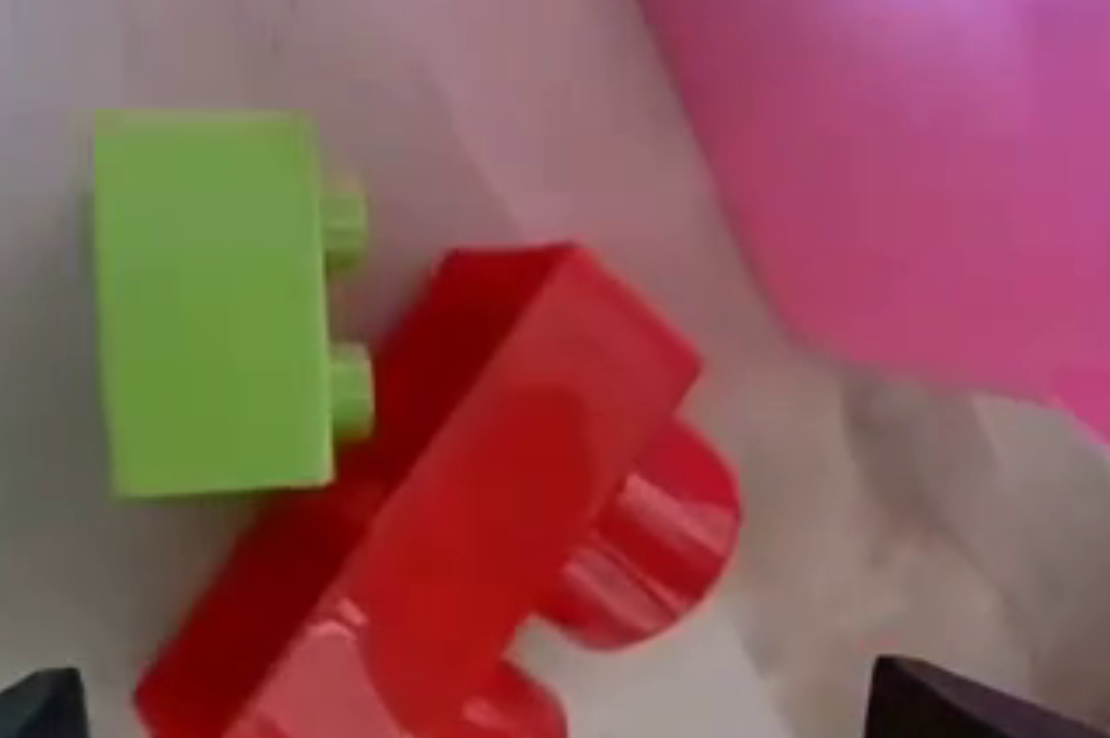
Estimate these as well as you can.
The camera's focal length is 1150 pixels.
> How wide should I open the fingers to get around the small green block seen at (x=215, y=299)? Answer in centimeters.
2.0 cm or so.
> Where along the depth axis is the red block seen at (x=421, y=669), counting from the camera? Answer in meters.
0.105 m or so.
